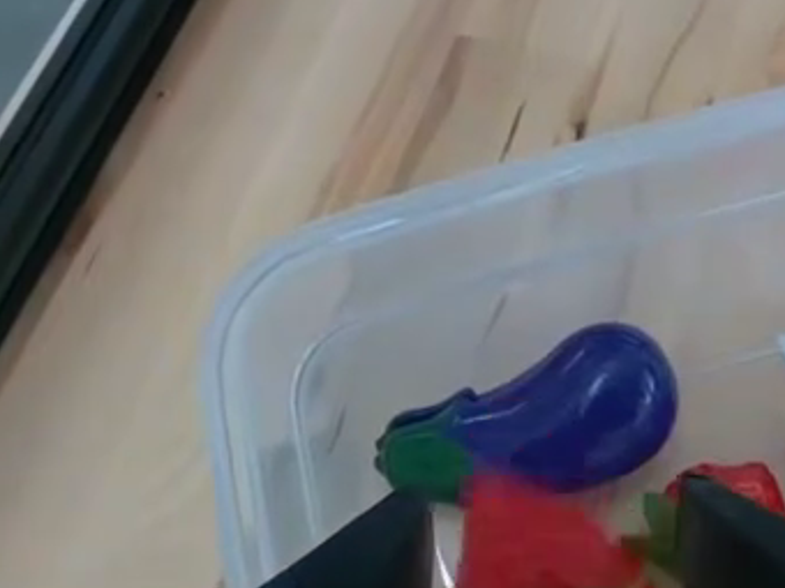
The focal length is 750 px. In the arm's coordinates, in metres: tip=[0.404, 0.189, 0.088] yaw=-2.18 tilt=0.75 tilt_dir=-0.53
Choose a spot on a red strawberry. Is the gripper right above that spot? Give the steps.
Red strawberry: at (541, 563)
Going straight down, the gripper lands at: (549, 573)
Error right in the image: about -0.002 m
Error up in the image: about 0.002 m
Image right, in the arm's axes = (cos(yaw), sin(yaw)) = (cos(-2.18), sin(-2.18)) = (-0.572, -0.820)
Image up, in the arm's axes = (-sin(yaw), cos(yaw)) = (0.820, -0.572)
Move = error right * image right + error up * image up = -0.002 * (-0.572, -0.820) + 0.002 * (0.820, -0.572) = (0.003, 0.000) m
New position = tip + move = (0.404, 0.189) + (0.003, 0.000) = (0.407, 0.189) m
Length of the move = sqrt(0.003^2 + 0.000^2) = 0.003 m
Lined up (within 0.02 m)? 0.003 < 0.02, so yes
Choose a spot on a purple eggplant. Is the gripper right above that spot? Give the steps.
Purple eggplant: at (564, 411)
Going straight down, the gripper lands at: (549, 573)
Error right in the image: about 0.004 m
Error up in the image: about 0.037 m
Image right, in the arm's axes = (cos(yaw), sin(yaw)) = (cos(-2.18), sin(-2.18)) = (-0.572, -0.820)
Image up, in the arm's axes = (-sin(yaw), cos(yaw)) = (0.820, -0.572)
Move = error right * image right + error up * image up = 0.004 * (-0.572, -0.820) + 0.037 * (0.820, -0.572) = (0.028, -0.024) m
New position = tip + move = (0.404, 0.189) + (0.028, -0.024) = (0.432, 0.165) m
Length of the move = sqrt(0.028^2 + (-0.024)^2) = 0.037 m
Lined up (within 0.02 m)? 0.037 >= 0.02, so no
